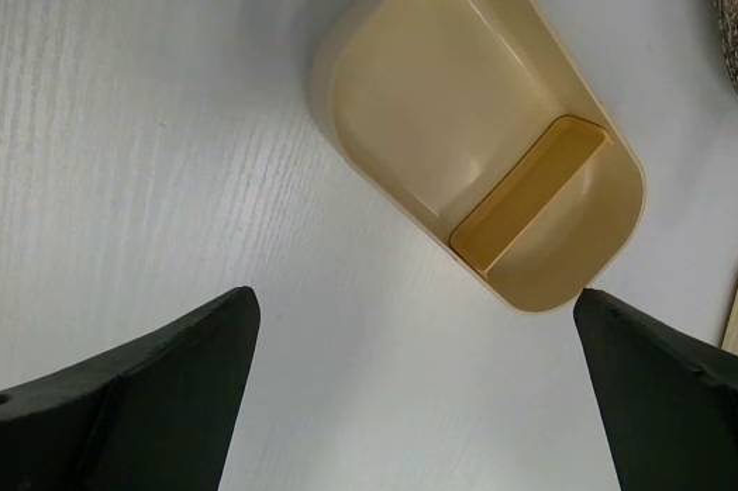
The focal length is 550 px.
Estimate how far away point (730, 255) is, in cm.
41.9
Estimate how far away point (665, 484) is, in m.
0.098
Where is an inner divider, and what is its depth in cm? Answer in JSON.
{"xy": [528, 193], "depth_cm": 29.0}
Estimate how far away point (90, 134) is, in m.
0.214
